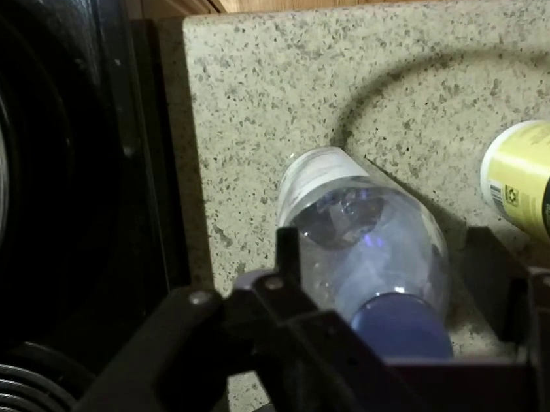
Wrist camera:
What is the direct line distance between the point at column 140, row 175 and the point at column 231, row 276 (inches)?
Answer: approximately 4.7 in
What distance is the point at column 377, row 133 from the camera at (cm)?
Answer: approximately 37.8 cm
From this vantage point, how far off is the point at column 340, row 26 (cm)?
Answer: approximately 36.0 cm
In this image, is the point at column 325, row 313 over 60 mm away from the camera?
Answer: yes
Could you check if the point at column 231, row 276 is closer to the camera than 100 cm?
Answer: yes
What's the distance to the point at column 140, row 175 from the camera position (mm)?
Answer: approximately 337 mm
